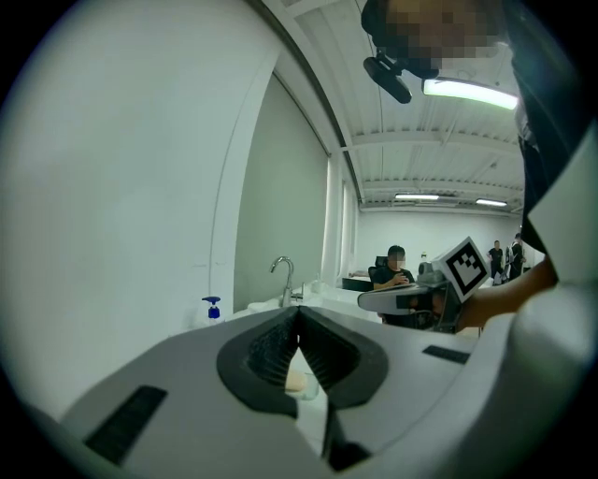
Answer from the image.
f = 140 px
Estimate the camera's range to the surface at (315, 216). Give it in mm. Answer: About 1600 millimeters
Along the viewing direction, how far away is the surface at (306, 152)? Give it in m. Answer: About 1.354 meters
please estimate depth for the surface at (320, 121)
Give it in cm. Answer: About 139.1 centimeters
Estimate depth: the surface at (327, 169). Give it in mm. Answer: About 1967 millimeters
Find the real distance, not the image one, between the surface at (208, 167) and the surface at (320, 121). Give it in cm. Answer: About 164.3 centimeters
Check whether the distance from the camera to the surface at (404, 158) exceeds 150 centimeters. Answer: Yes
